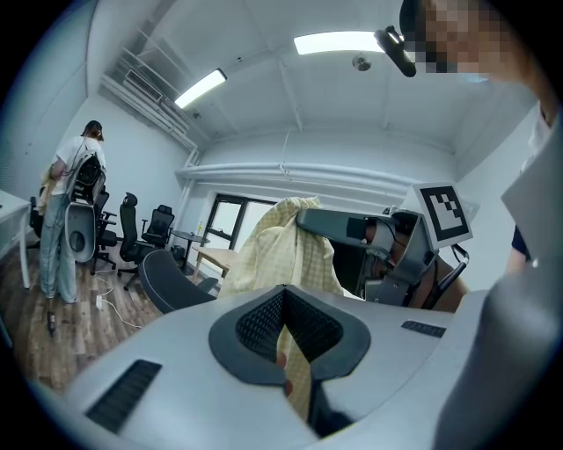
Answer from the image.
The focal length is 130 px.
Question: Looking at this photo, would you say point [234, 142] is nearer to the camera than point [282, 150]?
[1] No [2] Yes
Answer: [1] No

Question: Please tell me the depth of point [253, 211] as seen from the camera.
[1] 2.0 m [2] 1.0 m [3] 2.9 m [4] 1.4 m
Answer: [3] 2.9 m

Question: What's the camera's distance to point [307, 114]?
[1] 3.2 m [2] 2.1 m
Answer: [2] 2.1 m

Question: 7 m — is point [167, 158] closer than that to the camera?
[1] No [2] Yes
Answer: [2] Yes

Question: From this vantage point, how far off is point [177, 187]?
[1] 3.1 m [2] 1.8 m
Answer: [1] 3.1 m

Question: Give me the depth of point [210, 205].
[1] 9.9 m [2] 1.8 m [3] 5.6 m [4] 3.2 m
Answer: [4] 3.2 m

